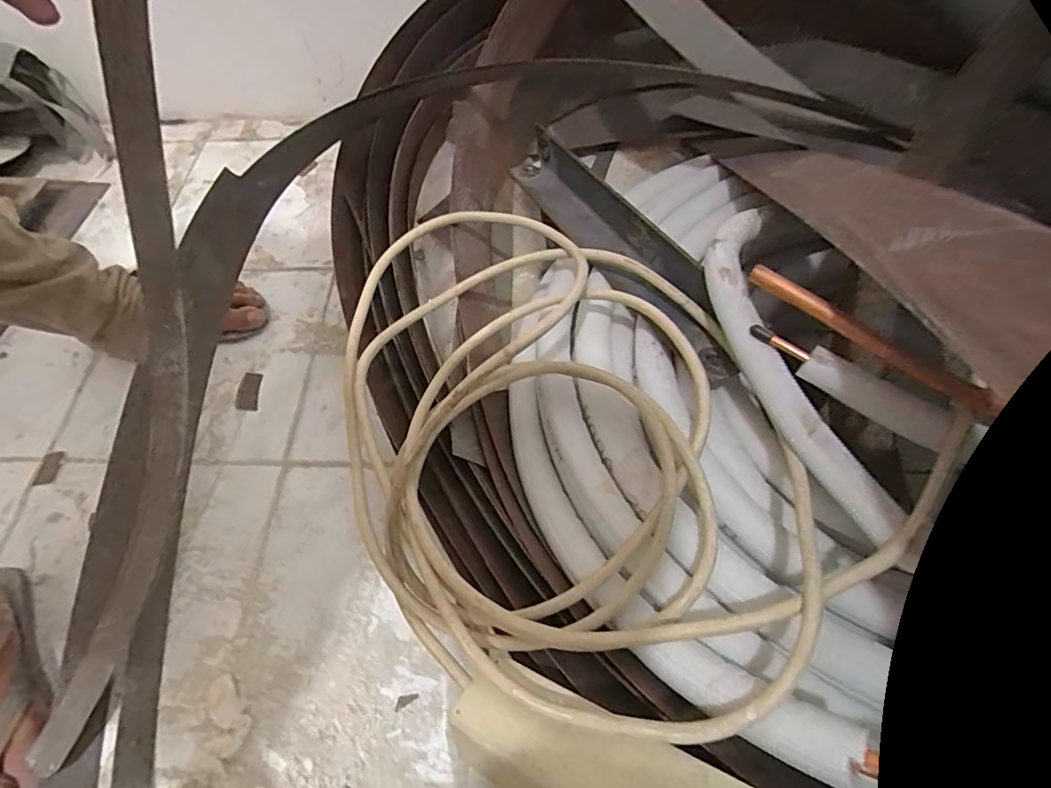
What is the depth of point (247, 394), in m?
0.65
